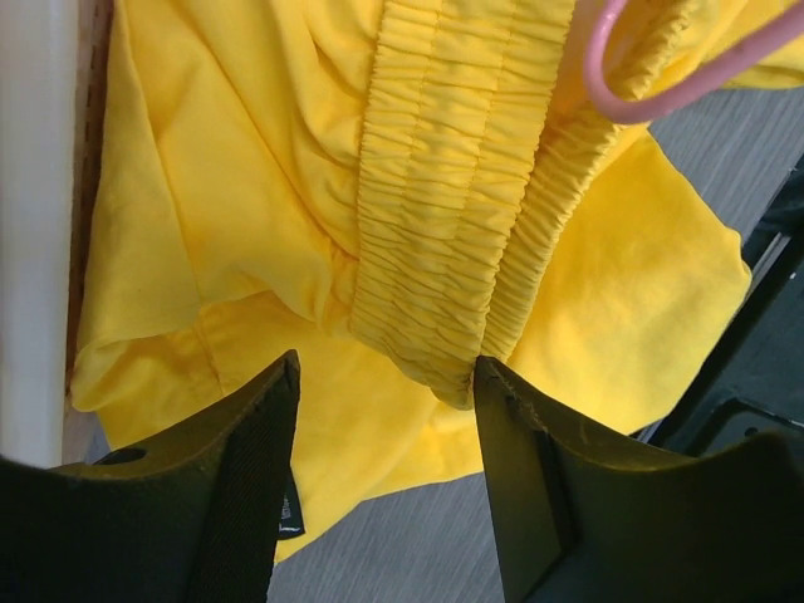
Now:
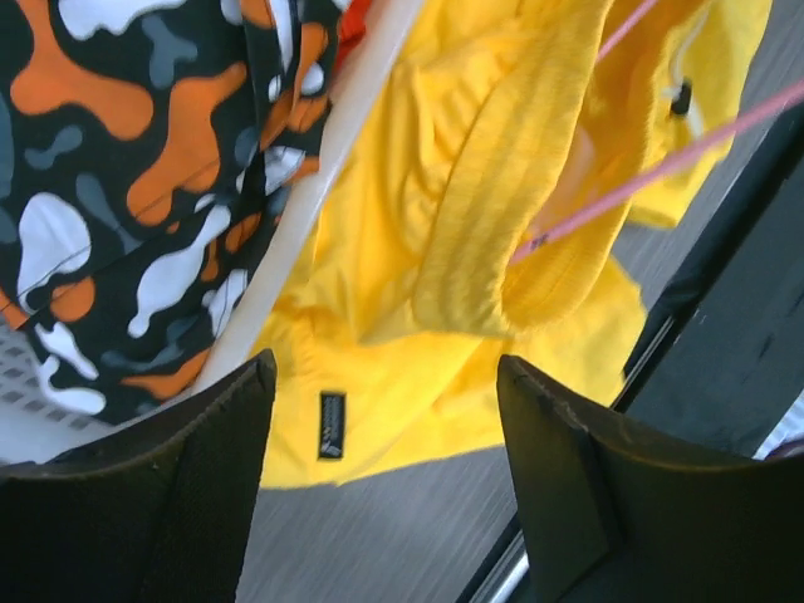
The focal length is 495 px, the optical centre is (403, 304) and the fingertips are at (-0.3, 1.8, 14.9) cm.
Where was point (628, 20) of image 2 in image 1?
out of view
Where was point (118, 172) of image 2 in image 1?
out of view
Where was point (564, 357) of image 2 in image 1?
[608, 350]
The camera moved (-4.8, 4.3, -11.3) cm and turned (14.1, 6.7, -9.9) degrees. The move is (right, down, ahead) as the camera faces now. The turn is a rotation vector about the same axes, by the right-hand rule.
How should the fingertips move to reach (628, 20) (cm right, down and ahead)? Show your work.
In image 1: out of view, so can't triangulate
Depth ≈ 24.2 cm
Right of the camera ≈ 11.2 cm
Down from the camera ≈ -14.1 cm
From the fingertips = (right, down, depth) - fingertips = (11.2, -14.1, 24.2) - (-0.3, 1.8, 14.9) = (11.5, -15.9, 9.3) cm
Between the fingers? no
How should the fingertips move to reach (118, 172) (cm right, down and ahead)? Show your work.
In image 1: out of view, so can't triangulate
Depth ≈ 17.0 cm
Right of the camera = (x - centre x) · depth / focal length = (118 - 403) · 17.0 / 495 = -9.8 cm
Down from the camera = (y - centre y) · depth / focal length = (172 - 304) · 17.0 / 495 = -4.5 cm
From the fingertips = (right, down, depth) - fingertips = (-9.8, -4.5, 17.0) - (-0.3, 1.8, 14.9) = (-9.5, -6.3, 2.1) cm
Between the fingers? no
